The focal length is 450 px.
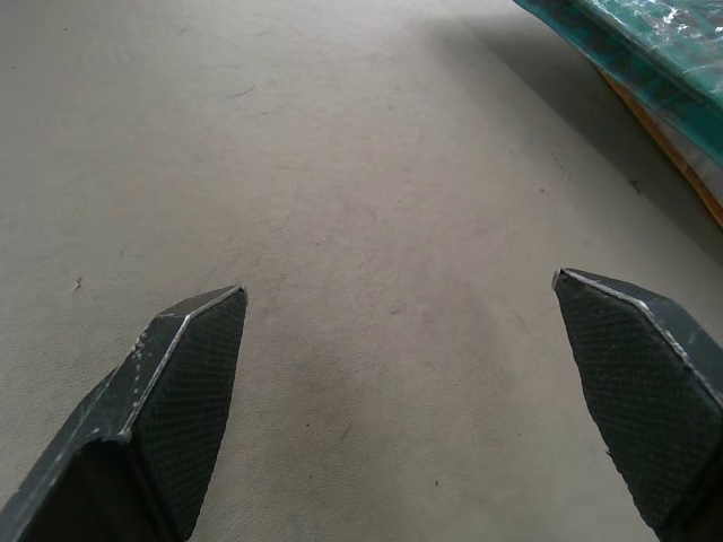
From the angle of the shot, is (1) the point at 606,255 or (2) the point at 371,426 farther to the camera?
(1) the point at 606,255

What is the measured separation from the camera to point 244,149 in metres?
0.146

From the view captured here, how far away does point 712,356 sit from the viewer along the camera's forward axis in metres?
0.062

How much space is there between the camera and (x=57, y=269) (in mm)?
109

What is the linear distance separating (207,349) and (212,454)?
0.063 ft

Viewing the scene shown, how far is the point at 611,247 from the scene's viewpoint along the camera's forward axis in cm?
16.8

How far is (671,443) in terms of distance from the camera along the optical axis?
2.52 inches

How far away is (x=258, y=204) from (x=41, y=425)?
0.252 feet

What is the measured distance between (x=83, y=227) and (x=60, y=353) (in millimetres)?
35

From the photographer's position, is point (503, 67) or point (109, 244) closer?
point (109, 244)

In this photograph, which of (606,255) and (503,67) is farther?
(503,67)

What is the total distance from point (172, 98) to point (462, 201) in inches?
4.18

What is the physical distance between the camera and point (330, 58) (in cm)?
18.7

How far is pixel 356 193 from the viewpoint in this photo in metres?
0.149

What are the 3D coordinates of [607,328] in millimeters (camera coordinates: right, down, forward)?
(45, 10, 81)

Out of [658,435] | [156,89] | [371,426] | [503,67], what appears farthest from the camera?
[503,67]

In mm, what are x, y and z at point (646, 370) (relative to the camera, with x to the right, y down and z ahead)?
(45, 16, 69)

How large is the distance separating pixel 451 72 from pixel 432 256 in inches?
4.35

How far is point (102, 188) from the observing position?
0.124m

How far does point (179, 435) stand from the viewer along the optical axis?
0.222 feet

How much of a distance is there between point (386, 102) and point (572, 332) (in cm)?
12.4

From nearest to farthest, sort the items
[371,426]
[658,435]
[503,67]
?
[658,435] < [371,426] < [503,67]

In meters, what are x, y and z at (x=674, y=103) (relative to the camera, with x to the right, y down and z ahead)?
(0.116, -0.063, 0.163)
